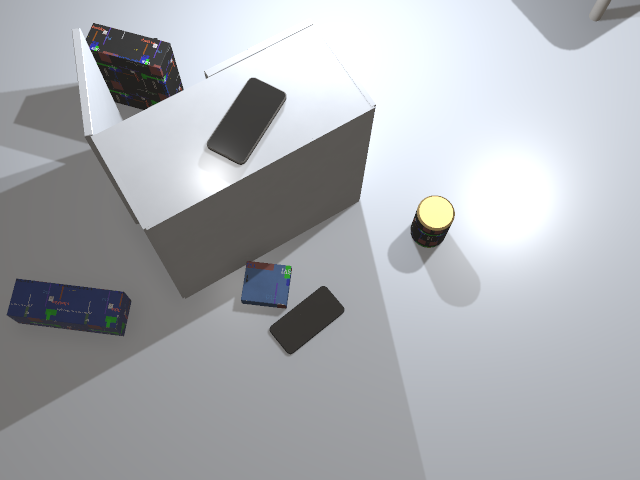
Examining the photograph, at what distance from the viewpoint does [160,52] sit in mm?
1495

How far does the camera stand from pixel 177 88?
1624mm

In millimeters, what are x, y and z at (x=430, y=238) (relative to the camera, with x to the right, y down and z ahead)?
(220, -3, 1526)

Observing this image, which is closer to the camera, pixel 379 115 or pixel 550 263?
pixel 550 263

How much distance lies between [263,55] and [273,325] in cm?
53.3

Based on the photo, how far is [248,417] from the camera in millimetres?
1462

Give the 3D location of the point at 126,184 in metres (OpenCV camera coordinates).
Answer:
(-0.300, -0.086, 1.190)

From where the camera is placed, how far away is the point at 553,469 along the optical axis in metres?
1.439

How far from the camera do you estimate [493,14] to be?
1779 millimetres

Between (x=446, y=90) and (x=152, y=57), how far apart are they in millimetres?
645

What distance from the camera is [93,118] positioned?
4.099 feet

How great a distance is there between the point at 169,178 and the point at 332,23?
74.4cm

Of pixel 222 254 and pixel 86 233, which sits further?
pixel 86 233

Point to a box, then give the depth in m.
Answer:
(69, 307), 1.458 m

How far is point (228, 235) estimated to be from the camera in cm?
137.1

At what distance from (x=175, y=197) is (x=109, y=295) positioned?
0.377m

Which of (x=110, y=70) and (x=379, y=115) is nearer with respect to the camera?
(x=110, y=70)

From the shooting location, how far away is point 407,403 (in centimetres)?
147.6
